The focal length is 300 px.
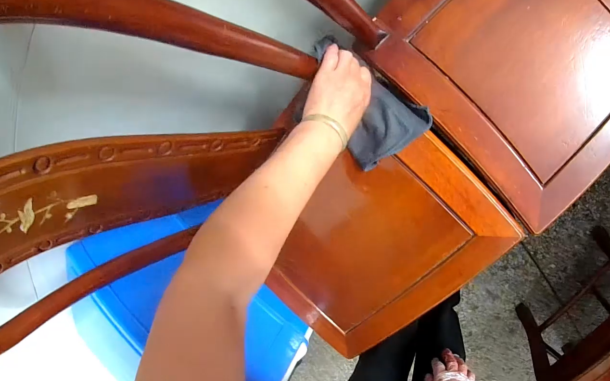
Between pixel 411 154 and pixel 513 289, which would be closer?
pixel 411 154

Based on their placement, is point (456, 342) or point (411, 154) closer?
point (411, 154)

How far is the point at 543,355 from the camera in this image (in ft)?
1.664

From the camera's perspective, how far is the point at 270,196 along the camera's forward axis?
0.255m

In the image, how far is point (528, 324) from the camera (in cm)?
63.1

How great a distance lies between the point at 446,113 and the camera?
35.4 centimetres

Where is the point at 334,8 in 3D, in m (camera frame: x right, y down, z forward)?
(0.020, -0.187, 0.260)

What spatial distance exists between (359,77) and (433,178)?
16.8 centimetres

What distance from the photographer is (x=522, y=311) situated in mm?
718

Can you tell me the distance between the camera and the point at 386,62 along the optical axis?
372 mm

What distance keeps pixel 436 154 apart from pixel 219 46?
0.299 meters

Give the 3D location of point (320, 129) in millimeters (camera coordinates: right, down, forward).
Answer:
(15, -64, 306)

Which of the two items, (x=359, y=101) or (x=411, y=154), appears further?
(x=411, y=154)

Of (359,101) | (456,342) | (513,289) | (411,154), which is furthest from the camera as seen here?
(513,289)

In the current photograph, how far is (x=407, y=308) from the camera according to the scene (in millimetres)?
448

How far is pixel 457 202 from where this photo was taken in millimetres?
368

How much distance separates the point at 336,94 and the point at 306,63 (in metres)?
0.055

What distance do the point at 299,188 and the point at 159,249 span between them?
27.6 cm

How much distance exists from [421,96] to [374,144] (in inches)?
3.70

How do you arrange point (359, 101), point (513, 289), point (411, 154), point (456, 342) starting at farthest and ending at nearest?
1. point (513, 289)
2. point (456, 342)
3. point (411, 154)
4. point (359, 101)

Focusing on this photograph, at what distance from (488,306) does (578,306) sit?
1.202ft

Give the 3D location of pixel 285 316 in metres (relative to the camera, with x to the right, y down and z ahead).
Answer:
(-0.044, 0.240, 0.531)

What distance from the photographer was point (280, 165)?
0.273m
